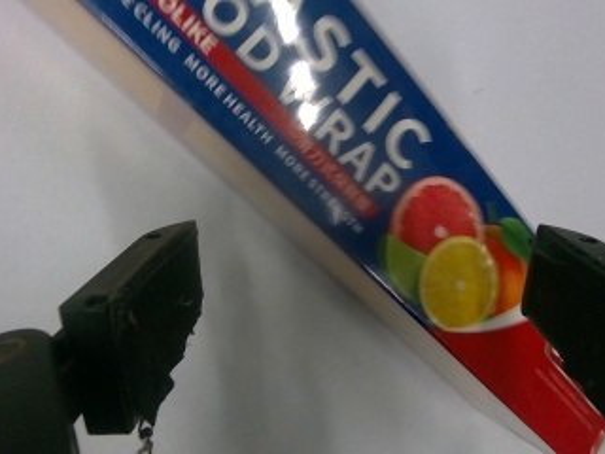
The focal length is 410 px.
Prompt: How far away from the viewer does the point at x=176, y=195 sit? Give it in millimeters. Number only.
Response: 143

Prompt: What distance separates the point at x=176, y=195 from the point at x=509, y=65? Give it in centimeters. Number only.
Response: 16.4

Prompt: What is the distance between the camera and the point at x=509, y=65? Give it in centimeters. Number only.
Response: 19.1

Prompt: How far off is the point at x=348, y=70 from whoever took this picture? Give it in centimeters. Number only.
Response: 10.5

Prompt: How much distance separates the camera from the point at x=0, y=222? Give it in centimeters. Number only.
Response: 12.6

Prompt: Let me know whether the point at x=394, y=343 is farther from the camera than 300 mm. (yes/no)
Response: No

